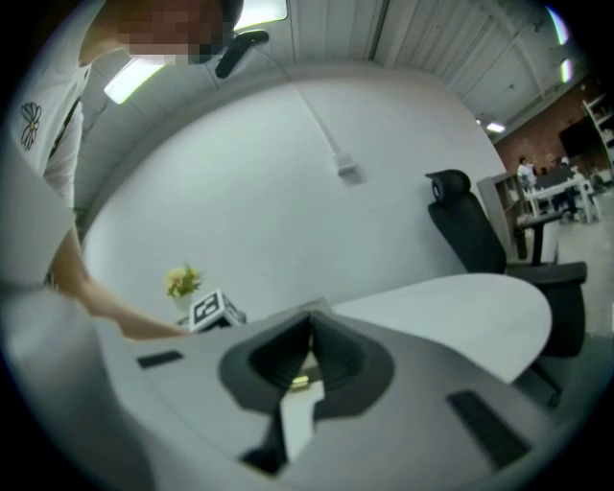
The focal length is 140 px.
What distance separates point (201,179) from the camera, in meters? 0.659 m.
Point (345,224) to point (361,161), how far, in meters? 0.356 m.
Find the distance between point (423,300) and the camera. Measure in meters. 0.341 m.
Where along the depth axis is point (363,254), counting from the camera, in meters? 0.626 m.
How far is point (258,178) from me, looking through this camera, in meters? 0.657 m.
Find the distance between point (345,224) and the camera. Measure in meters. 0.638 m.
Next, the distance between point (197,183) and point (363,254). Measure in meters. 0.954 m.
